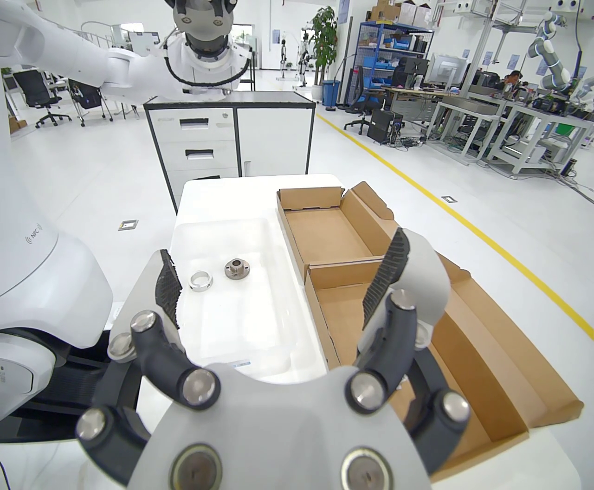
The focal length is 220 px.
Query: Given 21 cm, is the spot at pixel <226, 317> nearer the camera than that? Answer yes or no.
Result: no
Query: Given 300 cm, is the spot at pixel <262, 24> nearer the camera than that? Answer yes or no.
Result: no
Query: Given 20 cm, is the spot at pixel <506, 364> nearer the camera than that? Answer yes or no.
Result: no
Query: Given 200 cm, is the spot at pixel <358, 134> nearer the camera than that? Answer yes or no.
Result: no
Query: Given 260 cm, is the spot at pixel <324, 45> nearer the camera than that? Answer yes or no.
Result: no
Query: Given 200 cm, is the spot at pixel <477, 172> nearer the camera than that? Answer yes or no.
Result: no
